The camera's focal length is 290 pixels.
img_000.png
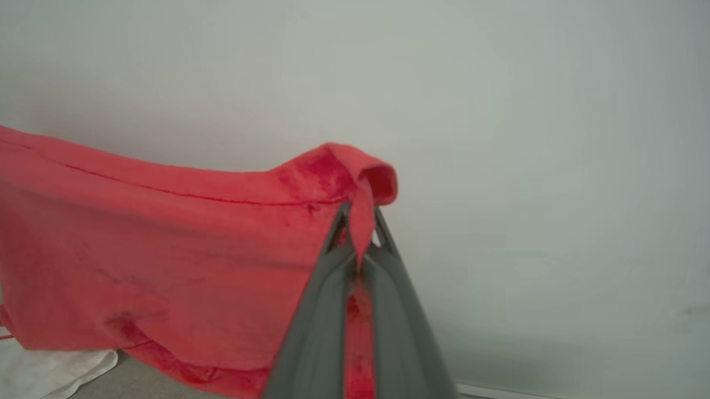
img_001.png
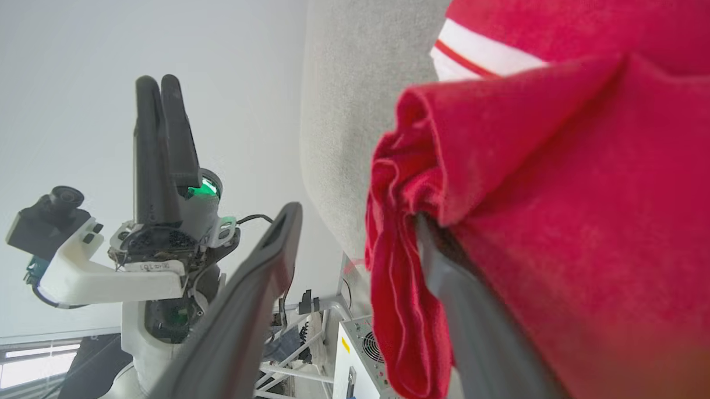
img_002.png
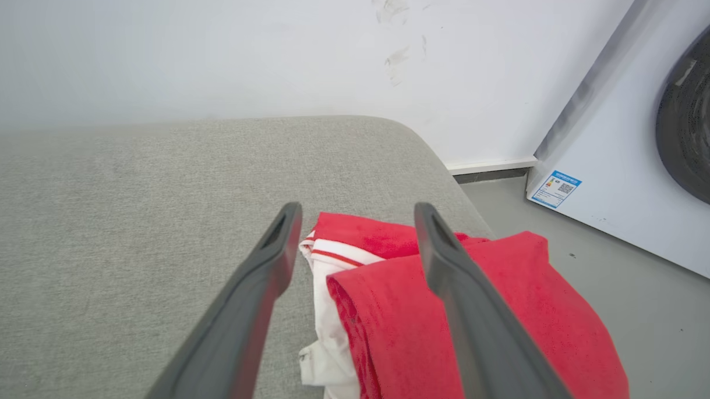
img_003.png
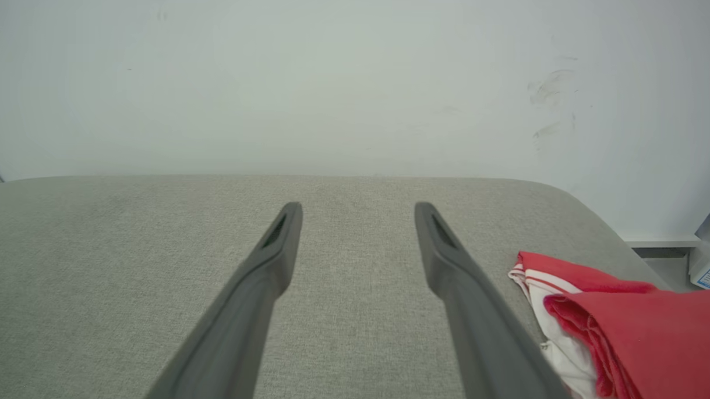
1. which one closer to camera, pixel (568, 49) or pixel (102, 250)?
pixel (102, 250)
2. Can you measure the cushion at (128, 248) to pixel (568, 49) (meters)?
0.754 metres
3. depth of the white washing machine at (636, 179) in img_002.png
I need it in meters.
0.614 metres
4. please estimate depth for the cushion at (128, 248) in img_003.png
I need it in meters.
0.321 metres
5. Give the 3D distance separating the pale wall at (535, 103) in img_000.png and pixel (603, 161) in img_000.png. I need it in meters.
0.081 metres
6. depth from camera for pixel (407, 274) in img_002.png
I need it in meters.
0.190 metres
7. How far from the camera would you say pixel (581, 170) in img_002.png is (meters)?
0.660 metres
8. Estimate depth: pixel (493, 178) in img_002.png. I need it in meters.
0.842 metres
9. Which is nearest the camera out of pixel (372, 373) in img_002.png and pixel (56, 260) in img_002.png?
pixel (372, 373) in img_002.png
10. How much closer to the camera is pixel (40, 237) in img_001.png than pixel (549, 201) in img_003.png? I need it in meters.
0.242 metres
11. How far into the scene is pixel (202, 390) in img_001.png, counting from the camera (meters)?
0.052 metres
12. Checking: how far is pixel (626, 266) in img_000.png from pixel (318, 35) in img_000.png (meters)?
0.365 metres
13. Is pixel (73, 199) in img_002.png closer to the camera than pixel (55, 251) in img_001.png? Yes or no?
no
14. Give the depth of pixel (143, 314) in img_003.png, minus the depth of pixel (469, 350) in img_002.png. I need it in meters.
0.186 metres
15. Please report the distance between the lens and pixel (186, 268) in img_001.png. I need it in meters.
0.185 metres
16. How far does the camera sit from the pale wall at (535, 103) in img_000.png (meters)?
0.206 metres
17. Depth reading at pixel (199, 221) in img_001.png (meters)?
0.194 metres
